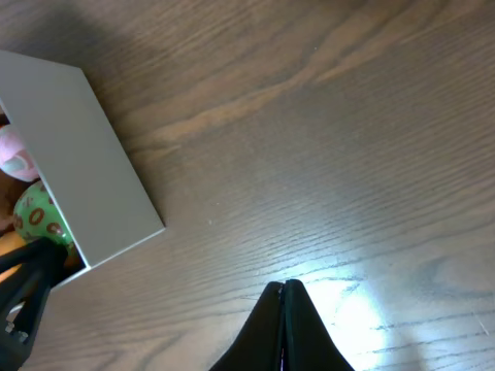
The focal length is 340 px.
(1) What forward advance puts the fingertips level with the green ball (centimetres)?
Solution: 15.5 cm
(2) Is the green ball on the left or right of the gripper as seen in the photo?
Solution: left
